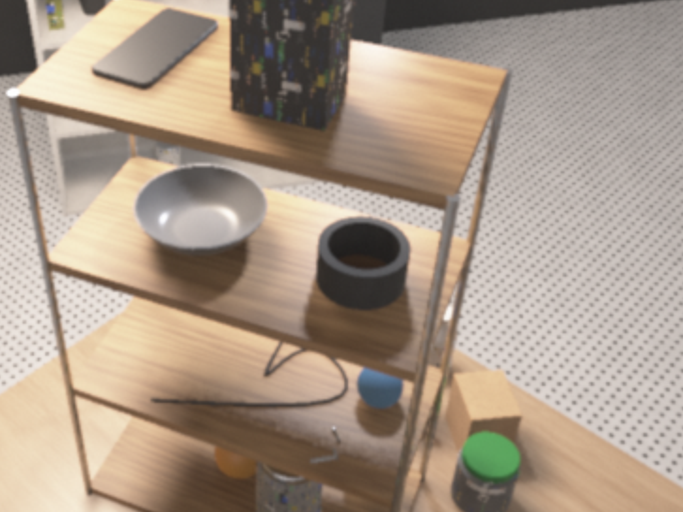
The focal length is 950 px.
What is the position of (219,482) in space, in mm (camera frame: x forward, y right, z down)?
(1343, -174, 322)

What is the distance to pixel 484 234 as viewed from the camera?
9.602 ft

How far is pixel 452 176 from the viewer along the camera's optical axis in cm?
82.0

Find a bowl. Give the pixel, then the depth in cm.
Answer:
(200, 208), 110.4 cm

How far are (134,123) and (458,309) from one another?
48.3 centimetres

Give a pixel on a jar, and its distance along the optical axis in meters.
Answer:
(486, 475), 1.293 meters

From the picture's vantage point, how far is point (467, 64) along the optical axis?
95.6 cm

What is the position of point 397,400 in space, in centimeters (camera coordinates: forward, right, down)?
(116.8, 6.6, 17.3)

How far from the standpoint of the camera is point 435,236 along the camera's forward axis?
110.0 cm

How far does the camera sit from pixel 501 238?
2919 mm

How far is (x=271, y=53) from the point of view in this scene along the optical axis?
2.697ft

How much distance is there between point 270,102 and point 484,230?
2.140m

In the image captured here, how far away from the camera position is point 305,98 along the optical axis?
0.842 meters

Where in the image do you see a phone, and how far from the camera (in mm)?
(155,48), 939 mm

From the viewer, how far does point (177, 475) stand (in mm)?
1346
